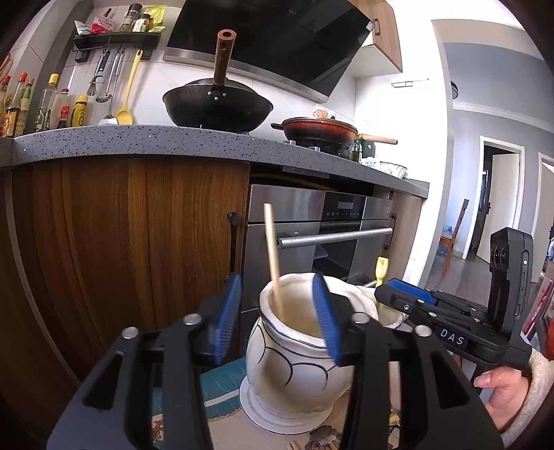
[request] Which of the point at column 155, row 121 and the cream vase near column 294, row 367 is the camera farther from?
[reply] The point at column 155, row 121.
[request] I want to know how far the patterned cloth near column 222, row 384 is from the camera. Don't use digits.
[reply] Eight inches.
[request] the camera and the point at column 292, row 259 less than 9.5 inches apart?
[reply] No.
